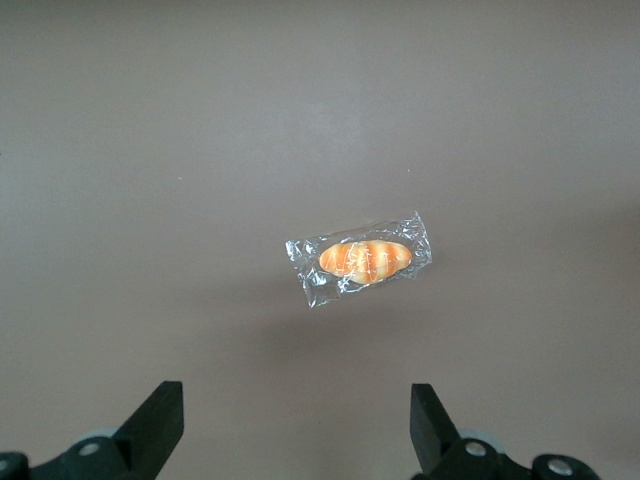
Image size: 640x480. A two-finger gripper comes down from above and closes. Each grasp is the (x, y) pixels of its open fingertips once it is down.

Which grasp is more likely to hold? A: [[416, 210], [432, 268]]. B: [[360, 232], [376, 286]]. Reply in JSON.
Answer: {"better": "B", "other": "misses"}

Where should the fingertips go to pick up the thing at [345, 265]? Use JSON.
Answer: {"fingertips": [[357, 231], [377, 288]]}

